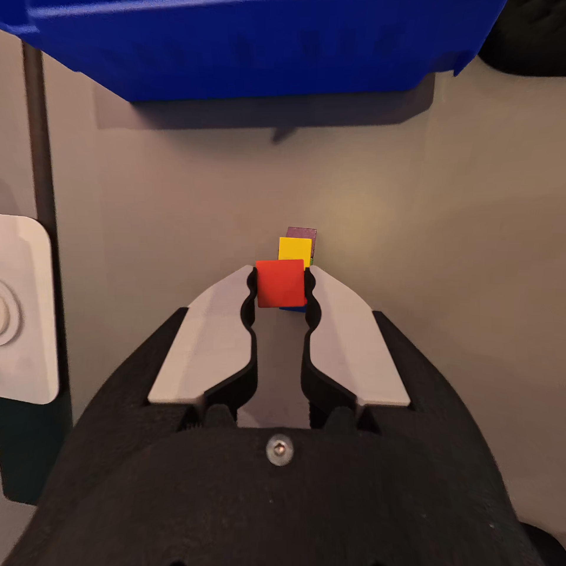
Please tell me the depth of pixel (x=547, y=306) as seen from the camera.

It's 8.4 in away.

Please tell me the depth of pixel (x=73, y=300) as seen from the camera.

It's 10.7 in away.

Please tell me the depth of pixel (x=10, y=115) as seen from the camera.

It's 9.7 in away.

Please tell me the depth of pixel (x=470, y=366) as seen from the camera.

It's 9.0 in away.

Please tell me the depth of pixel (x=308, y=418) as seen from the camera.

It's 10.2 in away.

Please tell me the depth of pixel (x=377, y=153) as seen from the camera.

It's 8.3 in away.

